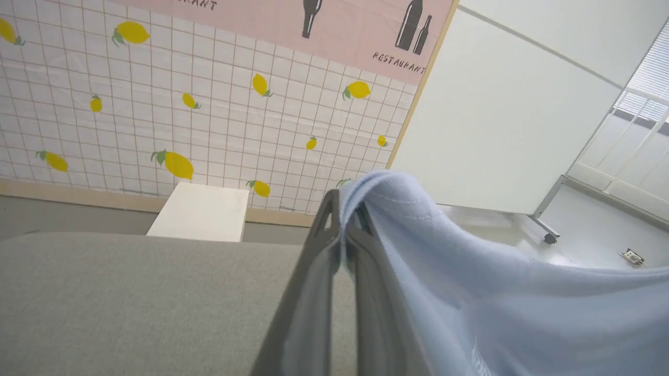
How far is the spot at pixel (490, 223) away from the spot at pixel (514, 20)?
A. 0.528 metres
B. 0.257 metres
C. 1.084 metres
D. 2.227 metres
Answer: C. 1.084 metres
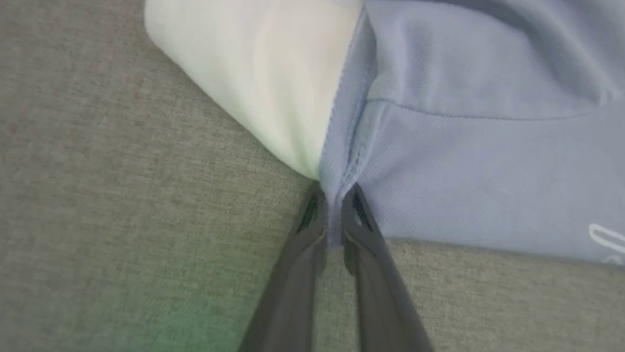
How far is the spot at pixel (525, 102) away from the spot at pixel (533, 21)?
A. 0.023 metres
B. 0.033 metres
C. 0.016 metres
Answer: B. 0.033 metres
